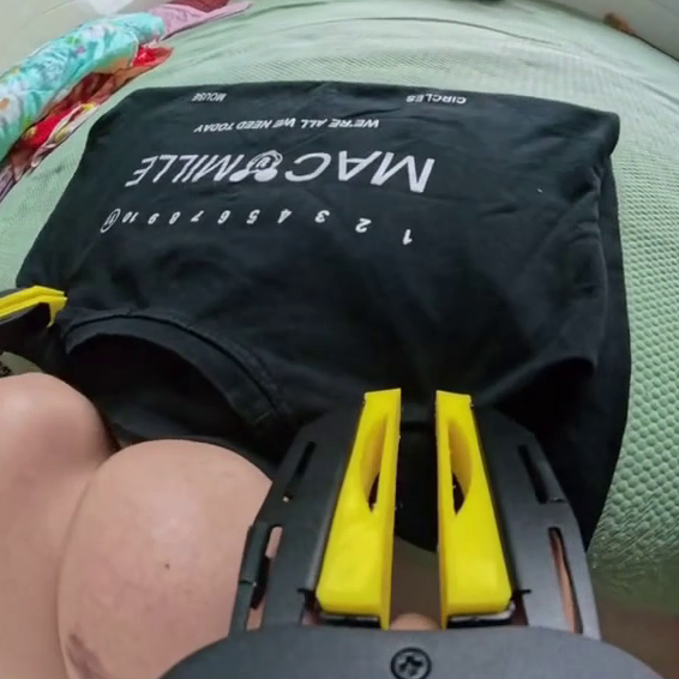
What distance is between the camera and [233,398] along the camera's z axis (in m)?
0.184

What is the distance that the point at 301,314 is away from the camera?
20.1 centimetres

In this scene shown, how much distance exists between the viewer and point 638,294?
0.169m

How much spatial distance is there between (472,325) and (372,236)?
8.8 centimetres

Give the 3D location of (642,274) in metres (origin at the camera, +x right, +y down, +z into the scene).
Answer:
(0.212, -0.061, 0.176)

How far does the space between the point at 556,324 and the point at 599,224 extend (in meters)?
0.103

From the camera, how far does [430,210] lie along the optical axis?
0.726 feet

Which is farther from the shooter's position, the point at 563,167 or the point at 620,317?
the point at 563,167

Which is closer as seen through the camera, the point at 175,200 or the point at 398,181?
the point at 398,181

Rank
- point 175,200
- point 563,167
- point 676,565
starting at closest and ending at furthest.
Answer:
point 676,565 → point 563,167 → point 175,200

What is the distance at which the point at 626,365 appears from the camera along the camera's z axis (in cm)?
14.7

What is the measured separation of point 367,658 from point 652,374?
22.1 cm

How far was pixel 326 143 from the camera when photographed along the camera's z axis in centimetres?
28.3

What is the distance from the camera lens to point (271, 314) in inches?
8.06

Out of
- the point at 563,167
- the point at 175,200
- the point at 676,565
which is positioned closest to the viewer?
the point at 676,565

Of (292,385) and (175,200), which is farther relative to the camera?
(175,200)

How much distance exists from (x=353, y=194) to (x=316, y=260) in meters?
0.065

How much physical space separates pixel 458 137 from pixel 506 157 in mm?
47

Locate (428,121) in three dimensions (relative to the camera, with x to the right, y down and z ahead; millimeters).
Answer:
(69, -203, 272)

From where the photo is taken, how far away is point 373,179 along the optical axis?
0.806 ft

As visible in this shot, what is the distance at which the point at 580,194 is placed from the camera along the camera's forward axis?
196 mm

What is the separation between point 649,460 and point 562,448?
0.209ft

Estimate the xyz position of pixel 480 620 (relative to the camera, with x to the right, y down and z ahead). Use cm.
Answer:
(2.5, 5.4, 4.5)
